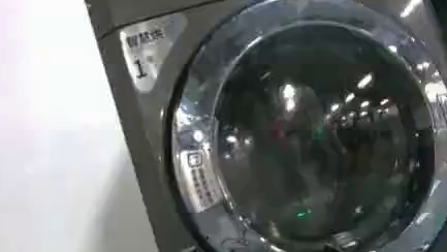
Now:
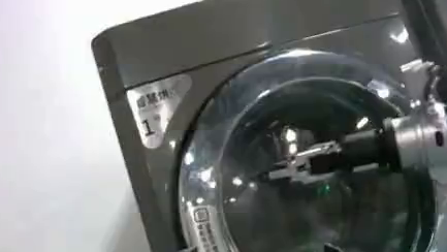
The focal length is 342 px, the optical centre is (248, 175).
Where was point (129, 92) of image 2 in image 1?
[120, 31]
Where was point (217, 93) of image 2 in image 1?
[213, 34]
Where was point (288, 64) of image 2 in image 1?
[290, 6]
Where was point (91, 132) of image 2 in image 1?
[83, 86]
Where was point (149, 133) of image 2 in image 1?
[141, 75]
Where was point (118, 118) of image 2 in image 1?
[108, 58]
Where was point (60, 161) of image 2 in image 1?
[51, 115]
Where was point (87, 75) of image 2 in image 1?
[79, 26]
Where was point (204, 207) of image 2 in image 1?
[197, 151]
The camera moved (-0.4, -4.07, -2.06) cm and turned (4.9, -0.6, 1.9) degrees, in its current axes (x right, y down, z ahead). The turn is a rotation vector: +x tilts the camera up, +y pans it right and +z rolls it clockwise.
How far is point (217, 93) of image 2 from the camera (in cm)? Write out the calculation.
In image 1: (213, 34)
Lens distortion: small
Corrected for the turn = (213, 34) rotated by (-4.9, 0.6, -1.9) degrees = (214, 68)
Parallax in y = 68 − 93 = -25 px
Pixels from centre = 68 − 175 = -107 px
Depth = (focal length × move down − pixels from centre × move ahead) ÷ parallax = (342 × (-4.07) − (-107) × (-2.06)) ÷ (-25) = (-1391.94 − 220.42) ÷ (-25) = -1612.36 ÷ (-25) = 64.5 cm
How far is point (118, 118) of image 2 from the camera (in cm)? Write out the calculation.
In image 1: (108, 58)
Lens distortion: small
Corrected for the turn = (108, 58) rotated by (-4.9, 0.6, -1.9) degrees = (112, 95)
Parallax in y = 95 − 118 = -23 px
Pixels from centre = 95 − 175 = -80 px
Depth = (focal length × move down − pixels from centre × move ahead) ÷ parallax = (342 × (-4.07) − (-80) × (-2.06)) ÷ (-23) = (-1391.94 − 164.8) ÷ (-23) = -1556.74 ÷ (-23) = 67.7 cm
